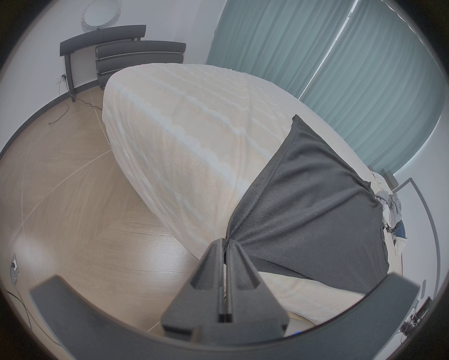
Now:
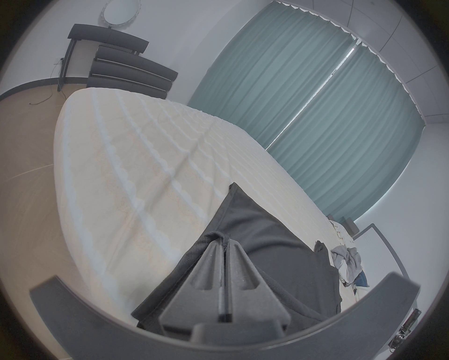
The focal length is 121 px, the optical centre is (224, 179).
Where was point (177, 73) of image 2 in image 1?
[185, 44]
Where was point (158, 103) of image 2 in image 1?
[195, 67]
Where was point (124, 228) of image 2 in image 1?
[239, 146]
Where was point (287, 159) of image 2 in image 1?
[322, 107]
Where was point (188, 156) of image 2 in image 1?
[249, 101]
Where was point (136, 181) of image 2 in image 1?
[227, 117]
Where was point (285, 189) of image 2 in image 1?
[328, 134]
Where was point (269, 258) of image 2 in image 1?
[335, 178]
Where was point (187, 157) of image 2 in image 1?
[249, 102]
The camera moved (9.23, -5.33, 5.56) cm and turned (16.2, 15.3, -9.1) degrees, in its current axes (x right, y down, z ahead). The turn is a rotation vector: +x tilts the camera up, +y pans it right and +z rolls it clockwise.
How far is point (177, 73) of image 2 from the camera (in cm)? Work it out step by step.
In image 1: (185, 44)
Lens distortion: too large to triangulate
Estimated depth ≈ 140.1 cm
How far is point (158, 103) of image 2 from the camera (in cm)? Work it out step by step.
In image 1: (195, 67)
Lens distortion: too large to triangulate
Estimated depth ≈ 37.7 cm
